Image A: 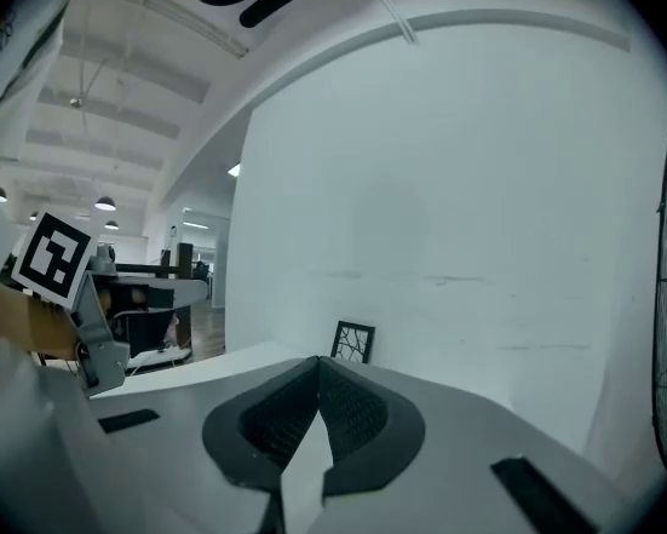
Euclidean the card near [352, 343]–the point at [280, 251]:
434 millimetres.
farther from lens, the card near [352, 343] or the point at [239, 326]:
The point at [239, 326].
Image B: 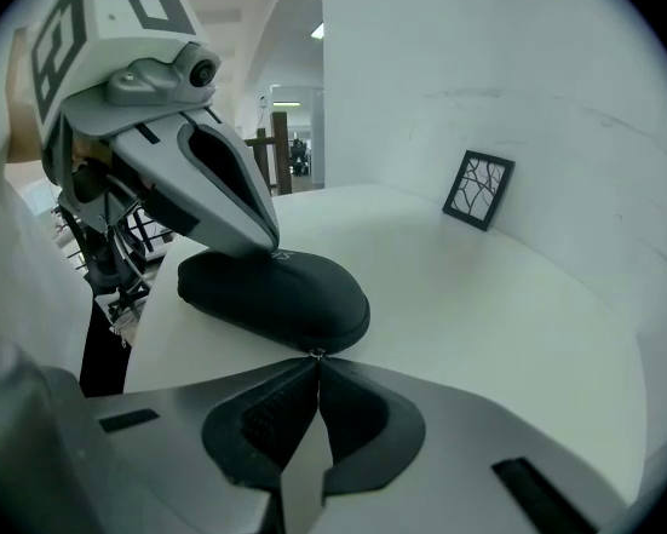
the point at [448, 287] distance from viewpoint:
187 millimetres.
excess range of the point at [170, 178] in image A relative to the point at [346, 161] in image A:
1569 millimetres.
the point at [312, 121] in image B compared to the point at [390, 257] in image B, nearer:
The point at [390, 257] in image B.
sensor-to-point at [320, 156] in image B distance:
4370 millimetres.
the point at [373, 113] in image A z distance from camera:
522 millimetres.
